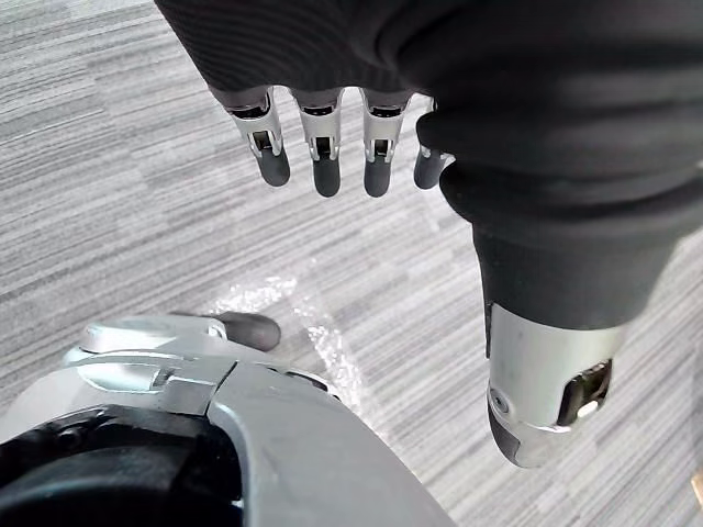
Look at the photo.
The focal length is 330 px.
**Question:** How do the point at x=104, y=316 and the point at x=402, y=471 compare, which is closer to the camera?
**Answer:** The point at x=402, y=471.

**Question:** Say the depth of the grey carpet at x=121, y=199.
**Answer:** Approximately 51.7 cm.

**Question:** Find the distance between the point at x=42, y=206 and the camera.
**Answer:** Approximately 49.1 cm.

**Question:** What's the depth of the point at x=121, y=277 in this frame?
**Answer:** Approximately 51.0 cm.

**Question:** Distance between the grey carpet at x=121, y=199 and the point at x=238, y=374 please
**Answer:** Approximately 50.1 cm.

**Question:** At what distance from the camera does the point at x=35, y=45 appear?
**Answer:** Approximately 49.9 cm.

